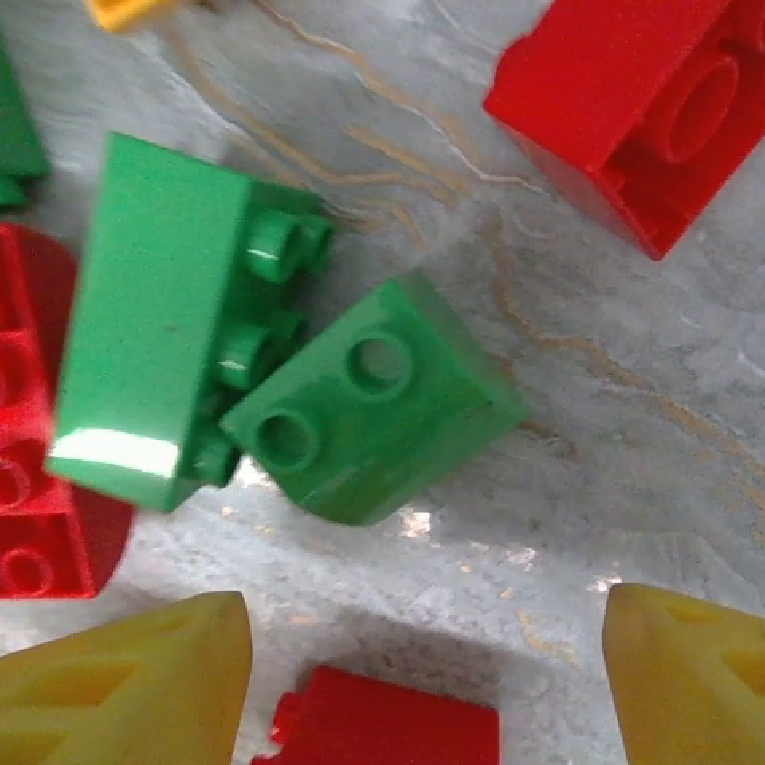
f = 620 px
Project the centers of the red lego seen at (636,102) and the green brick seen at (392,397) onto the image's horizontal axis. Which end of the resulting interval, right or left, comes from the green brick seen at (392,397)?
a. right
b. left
b

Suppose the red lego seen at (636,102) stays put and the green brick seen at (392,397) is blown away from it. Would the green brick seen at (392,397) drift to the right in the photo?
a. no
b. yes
a

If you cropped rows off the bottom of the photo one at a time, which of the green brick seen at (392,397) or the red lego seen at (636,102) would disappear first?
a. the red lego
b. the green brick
b

